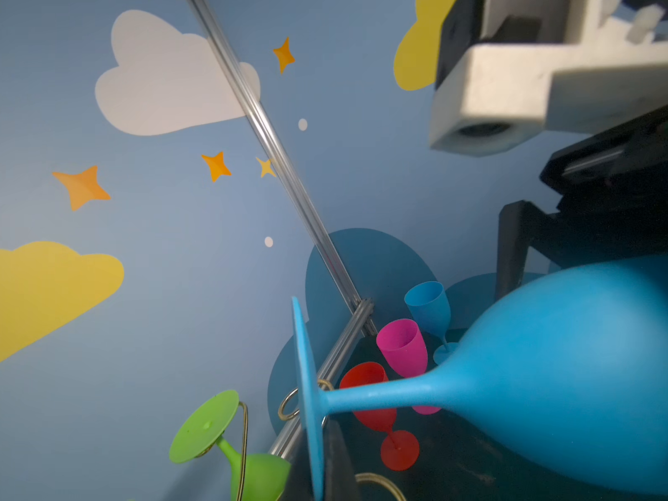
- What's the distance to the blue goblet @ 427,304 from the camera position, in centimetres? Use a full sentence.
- In this image, the depth of the blue goblet @ 427,304 is roughly 56.9 cm.
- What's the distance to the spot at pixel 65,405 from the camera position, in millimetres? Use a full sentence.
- The z-distance from the camera to the spot at pixel 65,405 is 336 mm.
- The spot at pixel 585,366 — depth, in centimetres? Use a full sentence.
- The distance from the camera to the spot at pixel 585,366 is 8.5 cm.
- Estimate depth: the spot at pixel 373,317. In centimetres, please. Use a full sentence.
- The spot at pixel 373,317 is at a depth of 89.0 cm.
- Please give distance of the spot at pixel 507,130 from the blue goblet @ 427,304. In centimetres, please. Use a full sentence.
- The real-world distance between the spot at pixel 507,130 and the blue goblet @ 427,304 is approximately 50.0 cm.
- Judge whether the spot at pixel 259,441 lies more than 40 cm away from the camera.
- yes
